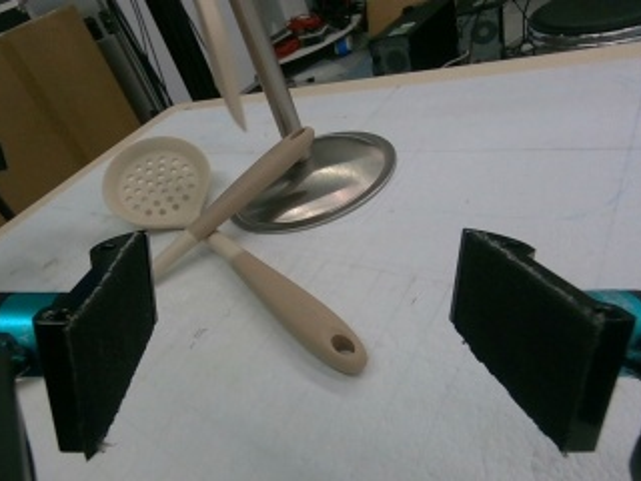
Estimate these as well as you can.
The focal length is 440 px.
Find the depth of the handle at (325, 335).
[A] 68.0 inches
[B] 33.6 inches
[C] 8.2 inches
[D] 16.6 inches
C
Does the handle at (325, 335) fit in 2 inches of space side to side?
[A] Yes
[B] No
A
